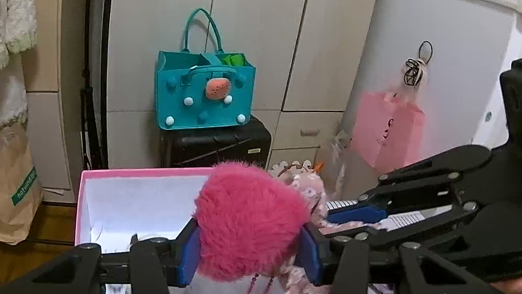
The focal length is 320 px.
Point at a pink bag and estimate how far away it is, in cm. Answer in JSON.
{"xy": [389, 123], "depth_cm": 106.2}
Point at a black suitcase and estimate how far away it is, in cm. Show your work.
Location: (249, 142)
Endpoints: (160, 141), (270, 141)
Apparent size = 270 - 160 = 110 px
Real size ≈ 35.4 cm
Depth = focal length · real size / apparent size = 320 · 35.4 / 110 = 103.0 cm
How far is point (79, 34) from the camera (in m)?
1.037
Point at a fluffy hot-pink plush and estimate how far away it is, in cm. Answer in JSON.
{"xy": [249, 215], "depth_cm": 13.1}
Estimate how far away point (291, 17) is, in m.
1.063
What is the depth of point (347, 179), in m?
1.355
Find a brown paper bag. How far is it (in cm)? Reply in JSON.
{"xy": [2, 194], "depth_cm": 75.4}
